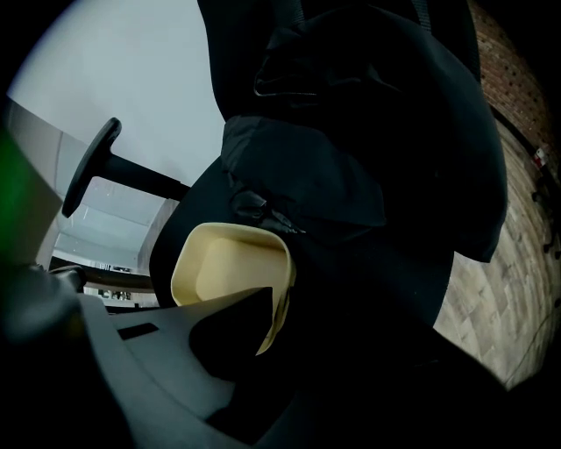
Using depth, how far is the spot at [236, 176] from the spot at [309, 135]? Use a full sentence.

The 3D distance between the spot at [236, 176] and the spot at [309, 135] comes to 13.6cm.

How far is the spot at [260, 188] to the spot at [178, 121]? Use a full sentence.

The Euclidean distance from the spot at [260, 188] to the spot at [178, 121] measures 45.0cm.

the spot at [239, 274] or the spot at [260, 188] nearer to camera
Use a full sentence.

Between the spot at [239, 274] and the spot at [260, 188], the one more in the foreground is the spot at [239, 274].

Looking at this photo, is the spot at [236, 176] or the spot at [309, 135] farther from where the picture was taken? Use a full sentence.

Of the spot at [236, 176] and the spot at [309, 135], the camera is farther from the spot at [236, 176].

Quick one: depth of the spot at [287, 218]? Use a full sentence.

The camera sees the spot at [287, 218] at a depth of 17.7cm.

Tell me the distance from the viewpoint to the spot at [178, 121]. Use a full sentence.

In this image, the depth of the spot at [178, 121] is roughly 31.6cm.

At what distance from the camera does the spot at [258, 181] appear? Use a full sentence.

Seen from the camera, the spot at [258, 181] lies at a depth of 18.5cm.

